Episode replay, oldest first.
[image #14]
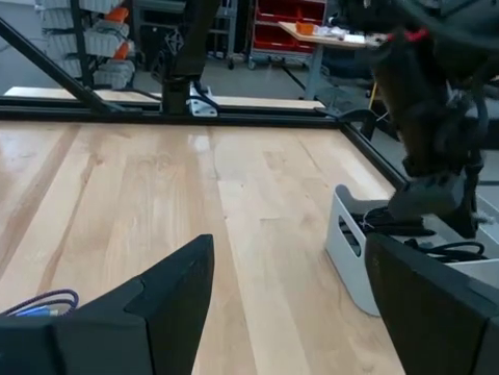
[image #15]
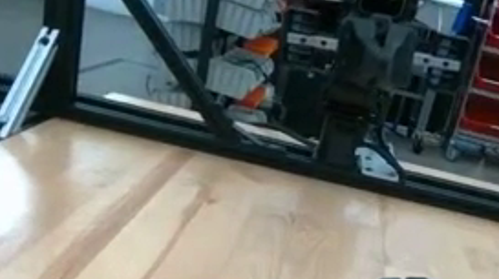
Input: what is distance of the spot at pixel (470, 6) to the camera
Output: 386.5cm
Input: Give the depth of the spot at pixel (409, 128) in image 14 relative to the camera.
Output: 31.3cm
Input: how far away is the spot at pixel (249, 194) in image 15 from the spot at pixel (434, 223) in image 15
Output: 21.6cm
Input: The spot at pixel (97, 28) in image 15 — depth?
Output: 493.4cm
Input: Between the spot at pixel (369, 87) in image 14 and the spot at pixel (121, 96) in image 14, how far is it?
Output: 336.1cm
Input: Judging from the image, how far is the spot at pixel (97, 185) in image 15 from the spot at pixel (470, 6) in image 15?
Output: 377.5cm
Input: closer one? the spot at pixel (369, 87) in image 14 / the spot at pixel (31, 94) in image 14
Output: the spot at pixel (31, 94) in image 14
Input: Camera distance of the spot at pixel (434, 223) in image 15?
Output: 65.6cm
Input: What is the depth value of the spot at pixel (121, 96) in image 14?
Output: 73.2cm
